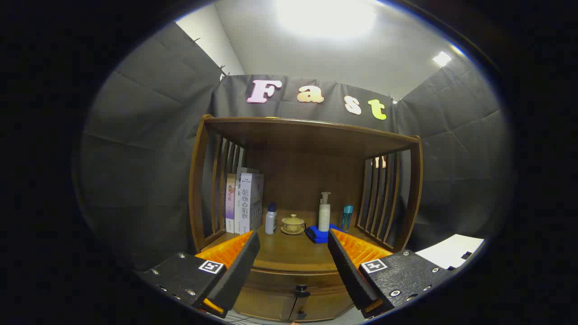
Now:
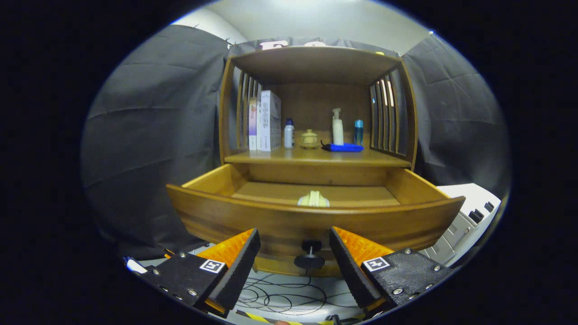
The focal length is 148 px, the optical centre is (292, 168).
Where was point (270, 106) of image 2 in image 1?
[251, 192]
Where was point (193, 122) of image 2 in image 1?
[168, 170]
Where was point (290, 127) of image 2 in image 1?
[272, 214]
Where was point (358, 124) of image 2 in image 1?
[348, 210]
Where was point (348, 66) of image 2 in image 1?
[351, 144]
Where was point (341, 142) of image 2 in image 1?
[326, 228]
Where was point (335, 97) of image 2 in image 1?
[325, 172]
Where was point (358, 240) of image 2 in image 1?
on the gripper
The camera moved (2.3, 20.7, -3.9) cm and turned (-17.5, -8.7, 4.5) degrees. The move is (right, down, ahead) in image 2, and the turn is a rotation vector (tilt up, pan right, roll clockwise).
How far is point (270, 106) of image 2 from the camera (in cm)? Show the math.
In image 1: (251, 192)
Lens distortion: too large to triangulate
Estimated depth ≈ 47.5 cm
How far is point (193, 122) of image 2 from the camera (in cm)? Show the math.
In image 1: (168, 170)
Lens distortion: too large to triangulate
Estimated depth ≈ 76.5 cm
